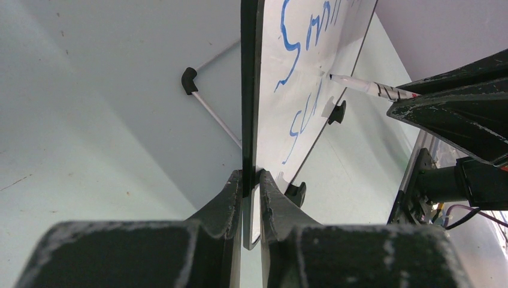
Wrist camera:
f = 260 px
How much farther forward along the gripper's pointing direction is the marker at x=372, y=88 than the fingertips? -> ~8cm
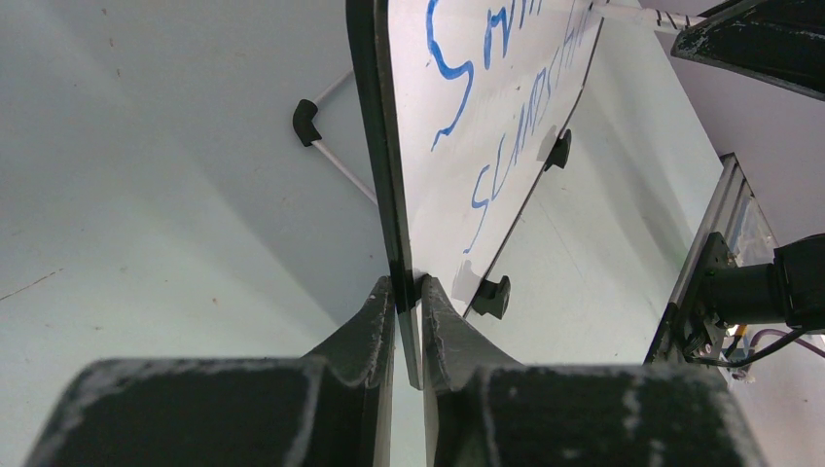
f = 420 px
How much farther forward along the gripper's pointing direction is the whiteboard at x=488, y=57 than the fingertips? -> ~4cm
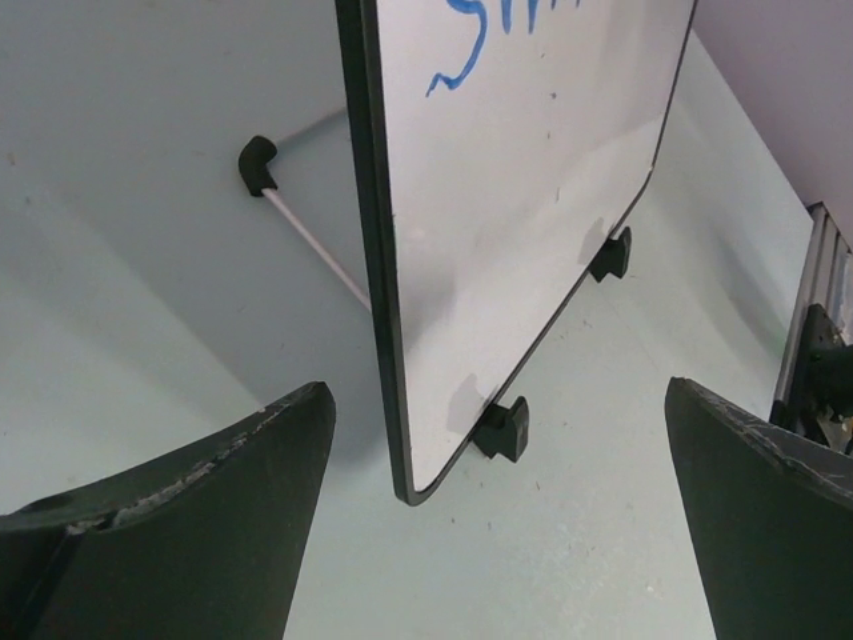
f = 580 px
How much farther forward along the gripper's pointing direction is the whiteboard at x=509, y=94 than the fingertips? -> ~7cm
